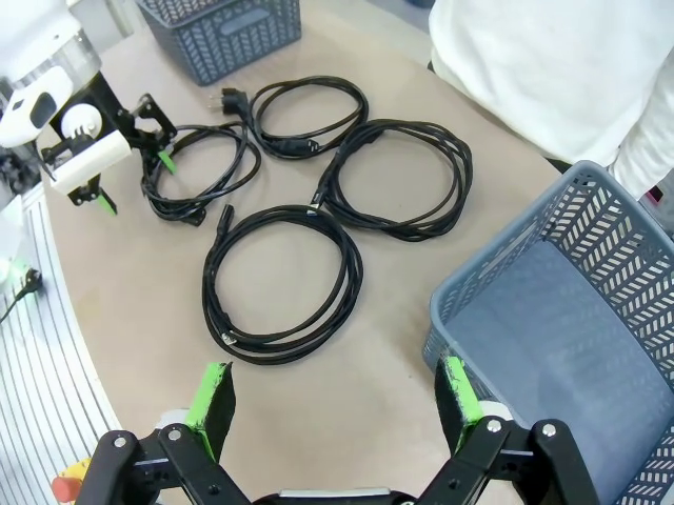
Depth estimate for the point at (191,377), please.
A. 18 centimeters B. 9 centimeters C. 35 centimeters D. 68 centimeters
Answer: C.
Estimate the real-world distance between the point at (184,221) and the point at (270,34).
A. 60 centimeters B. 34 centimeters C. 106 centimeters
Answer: B.
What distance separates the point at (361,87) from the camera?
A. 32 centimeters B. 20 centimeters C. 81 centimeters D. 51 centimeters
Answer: D.
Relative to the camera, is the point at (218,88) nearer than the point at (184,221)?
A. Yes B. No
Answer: B.
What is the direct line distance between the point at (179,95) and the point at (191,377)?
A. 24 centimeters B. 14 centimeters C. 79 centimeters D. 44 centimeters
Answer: D.
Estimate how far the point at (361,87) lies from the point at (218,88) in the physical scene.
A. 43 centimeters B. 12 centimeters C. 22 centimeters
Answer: C.
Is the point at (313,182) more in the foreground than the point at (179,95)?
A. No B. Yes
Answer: B.
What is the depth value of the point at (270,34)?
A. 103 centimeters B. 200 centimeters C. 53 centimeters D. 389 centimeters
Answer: C.
